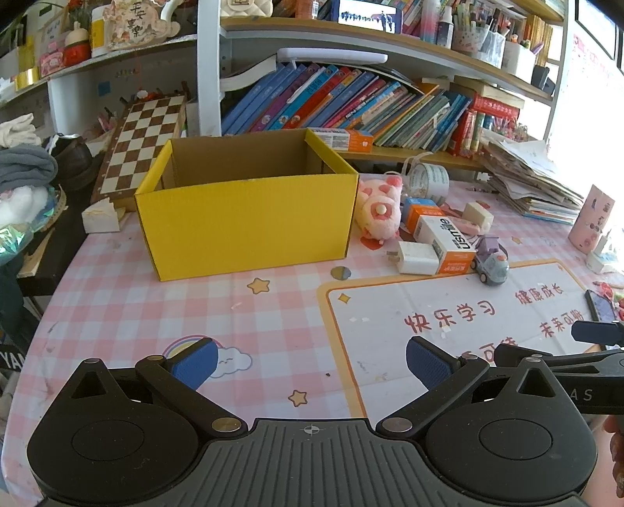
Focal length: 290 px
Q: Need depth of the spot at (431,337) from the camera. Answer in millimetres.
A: ~293 mm
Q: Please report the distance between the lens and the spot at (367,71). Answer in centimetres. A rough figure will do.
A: ~56 cm
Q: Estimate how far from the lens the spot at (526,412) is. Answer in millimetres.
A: ~53 mm
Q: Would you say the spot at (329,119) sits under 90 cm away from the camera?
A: Yes
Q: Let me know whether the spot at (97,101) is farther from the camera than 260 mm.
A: Yes
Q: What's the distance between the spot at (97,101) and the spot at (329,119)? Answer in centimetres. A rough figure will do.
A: ~71 cm
